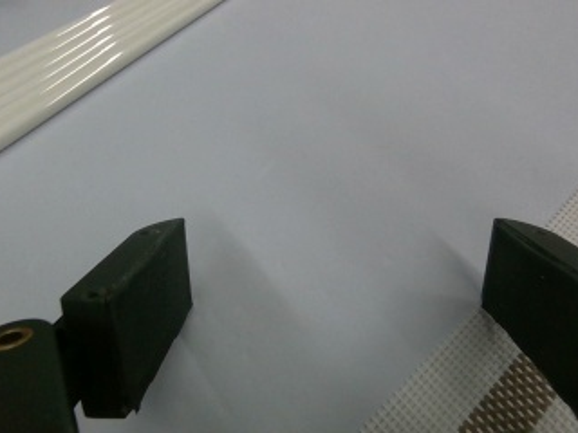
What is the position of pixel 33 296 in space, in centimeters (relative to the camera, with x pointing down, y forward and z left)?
(2.1, 10.5, 6.7)

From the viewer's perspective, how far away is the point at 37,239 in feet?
0.372

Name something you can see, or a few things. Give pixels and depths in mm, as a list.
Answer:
- chopsticks [38, 82]: 139 mm

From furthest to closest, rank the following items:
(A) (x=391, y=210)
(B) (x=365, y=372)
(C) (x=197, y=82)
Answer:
(C) (x=197, y=82)
(A) (x=391, y=210)
(B) (x=365, y=372)

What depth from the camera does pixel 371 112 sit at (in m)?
0.132

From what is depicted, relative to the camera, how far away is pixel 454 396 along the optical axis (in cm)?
9.1

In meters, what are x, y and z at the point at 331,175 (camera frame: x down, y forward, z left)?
(-0.013, 0.121, -0.013)

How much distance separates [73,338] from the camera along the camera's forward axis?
62 mm

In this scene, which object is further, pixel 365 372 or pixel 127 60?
pixel 127 60

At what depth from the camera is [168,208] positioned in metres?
0.117

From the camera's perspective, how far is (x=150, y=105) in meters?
0.136

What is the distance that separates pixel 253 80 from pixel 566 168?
0.108 m

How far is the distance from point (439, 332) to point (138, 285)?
0.073 m

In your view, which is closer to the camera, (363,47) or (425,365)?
(425,365)

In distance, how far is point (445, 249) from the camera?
0.108 metres

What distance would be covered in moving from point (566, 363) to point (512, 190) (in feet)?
0.217

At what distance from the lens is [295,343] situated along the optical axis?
0.098m

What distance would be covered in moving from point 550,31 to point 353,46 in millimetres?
79
